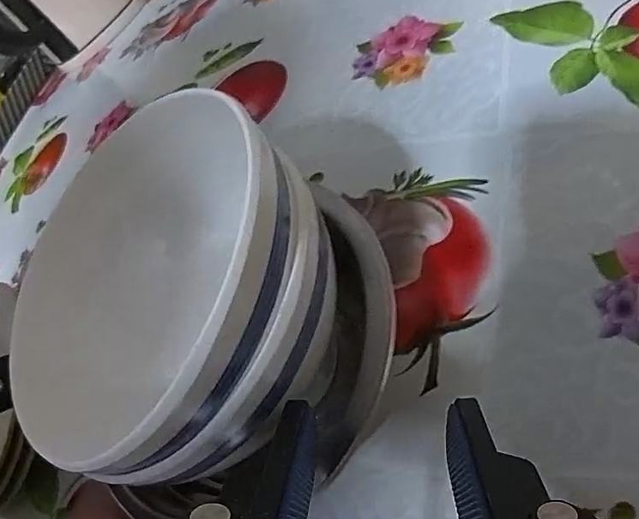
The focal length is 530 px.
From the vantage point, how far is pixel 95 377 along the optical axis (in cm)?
15.0

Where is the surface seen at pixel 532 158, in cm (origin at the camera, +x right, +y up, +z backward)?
(7.9, 3.8, -18.3)

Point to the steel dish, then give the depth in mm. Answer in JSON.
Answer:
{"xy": [369, 347], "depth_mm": 140}

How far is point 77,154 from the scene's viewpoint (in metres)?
0.396

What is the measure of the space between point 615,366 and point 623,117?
97mm

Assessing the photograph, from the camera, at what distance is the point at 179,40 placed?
0.398m

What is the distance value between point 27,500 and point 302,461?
0.782 ft

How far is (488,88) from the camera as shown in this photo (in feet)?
0.688

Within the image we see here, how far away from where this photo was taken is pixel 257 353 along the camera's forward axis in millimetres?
106

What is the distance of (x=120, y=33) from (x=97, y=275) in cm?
44.4

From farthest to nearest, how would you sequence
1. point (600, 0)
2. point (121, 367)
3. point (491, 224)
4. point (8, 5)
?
point (8, 5) > point (600, 0) > point (491, 224) > point (121, 367)

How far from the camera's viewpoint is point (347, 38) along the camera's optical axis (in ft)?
0.914

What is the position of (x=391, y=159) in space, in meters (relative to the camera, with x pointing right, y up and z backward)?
(0.030, 0.042, -0.218)

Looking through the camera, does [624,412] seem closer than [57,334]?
Yes

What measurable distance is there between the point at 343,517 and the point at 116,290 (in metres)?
0.104

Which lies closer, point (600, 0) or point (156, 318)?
point (156, 318)

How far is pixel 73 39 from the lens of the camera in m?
0.491

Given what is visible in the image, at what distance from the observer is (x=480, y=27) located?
0.758 feet
